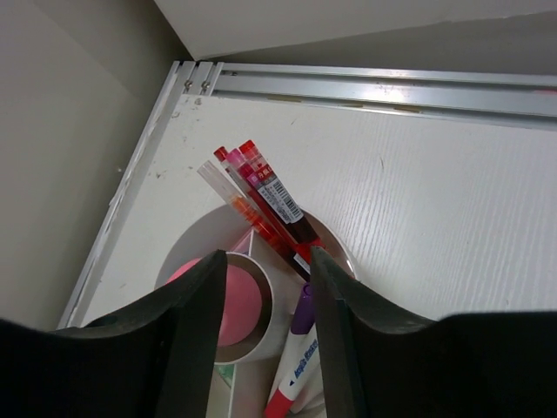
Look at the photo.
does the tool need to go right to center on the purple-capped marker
yep
